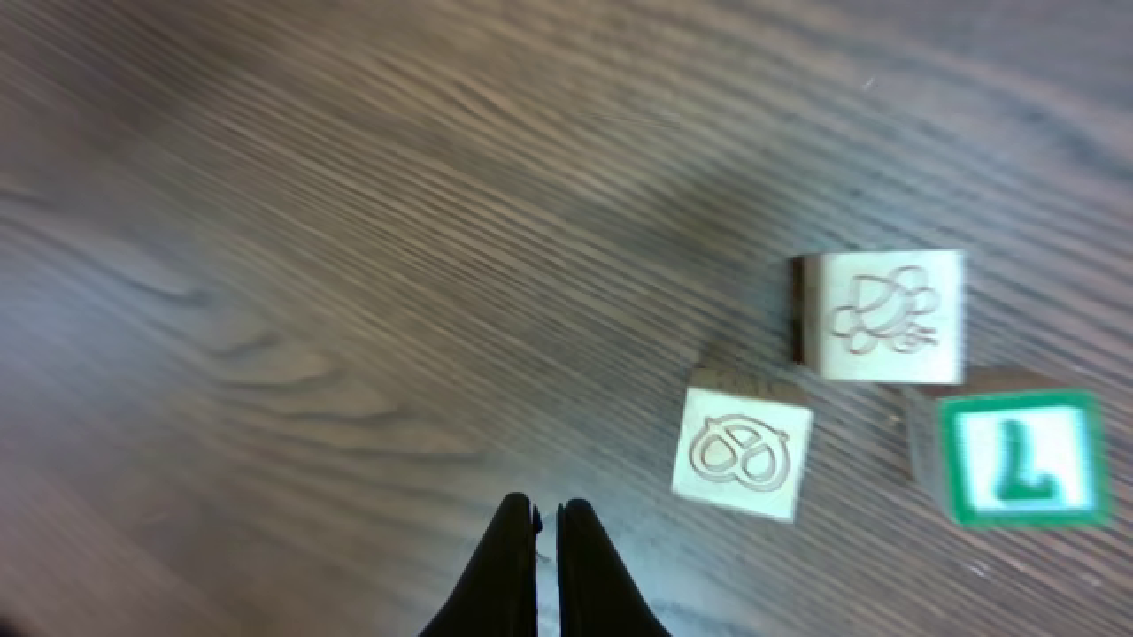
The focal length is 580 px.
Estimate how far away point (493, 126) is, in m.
0.185
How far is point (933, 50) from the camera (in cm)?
14.9
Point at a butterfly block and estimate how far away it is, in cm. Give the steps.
Pixel: (746, 423)
Endpoints: (681, 432), (804, 456)
Size in pixels = √((804 - 681)² + (456 - 432)²) = 125 px
Real size ≈ 2.9 cm
Depth = focal length × real size / size in pixels = 580 × 2.9 / 125 = 13.5 cm
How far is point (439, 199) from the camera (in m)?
0.192
